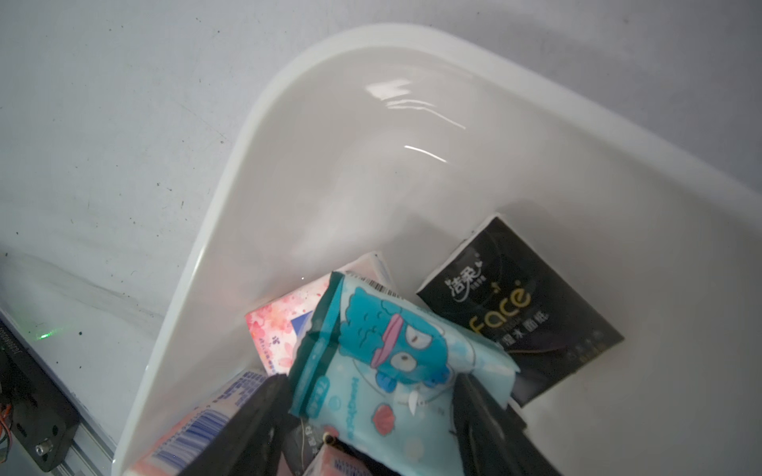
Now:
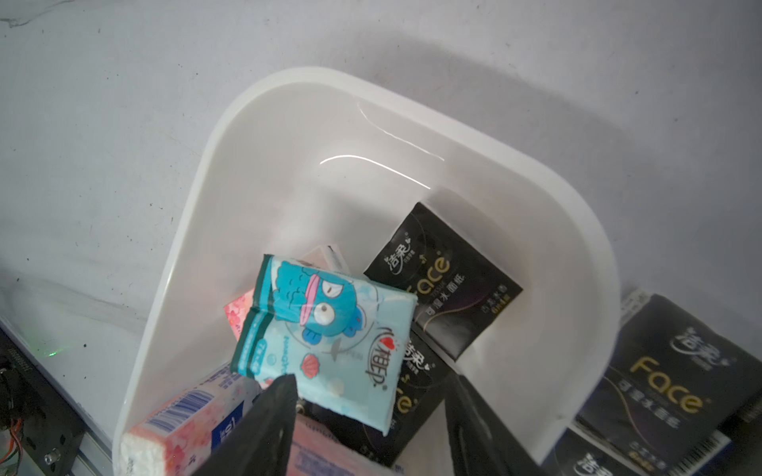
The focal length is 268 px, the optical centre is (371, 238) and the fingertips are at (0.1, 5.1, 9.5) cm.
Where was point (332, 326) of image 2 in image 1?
[411, 374]
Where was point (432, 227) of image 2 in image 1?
[512, 250]
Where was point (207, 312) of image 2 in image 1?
[226, 319]
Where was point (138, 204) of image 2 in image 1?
[143, 182]
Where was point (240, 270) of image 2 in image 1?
[266, 273]
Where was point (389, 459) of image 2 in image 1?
out of view
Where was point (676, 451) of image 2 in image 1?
out of view
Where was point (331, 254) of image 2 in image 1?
[380, 266]
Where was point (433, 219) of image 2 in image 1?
[513, 240]
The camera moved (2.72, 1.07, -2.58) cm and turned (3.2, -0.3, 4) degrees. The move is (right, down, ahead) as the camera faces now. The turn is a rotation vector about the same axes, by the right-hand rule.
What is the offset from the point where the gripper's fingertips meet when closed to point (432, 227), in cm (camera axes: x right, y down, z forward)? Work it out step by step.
In image 1: (512, 250)
Lens distortion: small
With the camera's turn undone = (512, 250) rotated by (-3.2, 0.3, -4) degrees = (515, 255)
Parallax in x = 515 − 432 = 83 px
Pixels from centre = 515 − 371 = 144 px
Depth = (focal length × move right − pixels from centre × move ahead) ÷ parallax = (268 × 2.72 − 144 × (-2.58)) ÷ 83 = (728.96 − (-371.52)) ÷ 83 = 1100.48 ÷ 83 = 13.3 cm
Right of the camera = (x − centre x) × depth ÷ focal length = (432 − 371) × 13.3 ÷ 268 = 3.0 cm
Down from the camera = (y − centre y) × depth ÷ focal length = (227 − 238) × 13.3 ÷ 268 = -0.5 cm
From the fingertips = (right, down, depth) − fingertips = (3.0, -0.5, 13.3) − (0.1, 5.1, 9.5) = (2.9, -5.6, 3.8) cm
Between the fingers? no
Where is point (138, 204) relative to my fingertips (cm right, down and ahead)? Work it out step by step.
In image 1: (143, 182)
Lens distortion: small
With the camera's turn undone = (143, 182) rotated by (-3.2, 0.3, -4) degrees = (145, 213)
Parallax in y = 213 − 204 = 9 px, too small to triangulate
Estimated depth ≈ 21.6 cm
Right of the camera ≈ -18.9 cm
Down from the camera ≈ -2.6 cm
From the fingertips = (right, down, depth) − fingertips = (-18.9, -2.6, 21.6) − (0.1, 5.1, 9.5) = (-19.0, -7.7, 12.1) cm
Between the fingers? no
